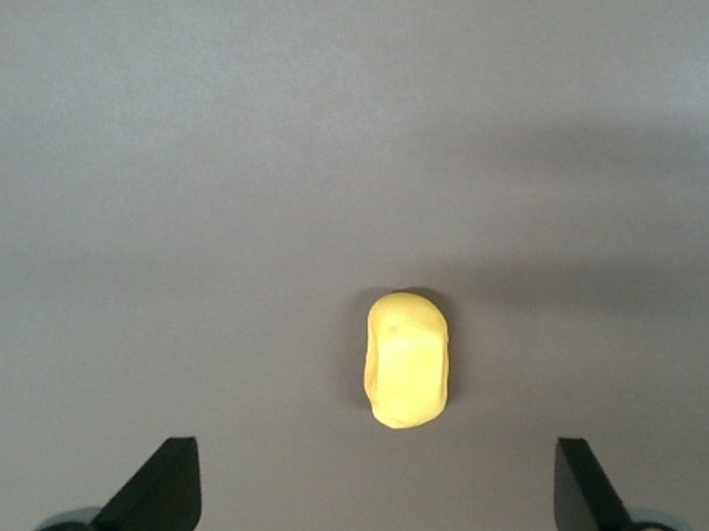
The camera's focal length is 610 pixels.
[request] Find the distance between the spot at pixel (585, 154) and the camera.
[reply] 14.7 inches
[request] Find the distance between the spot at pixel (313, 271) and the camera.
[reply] 16.5 inches
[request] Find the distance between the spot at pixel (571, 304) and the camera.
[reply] 15.7 inches
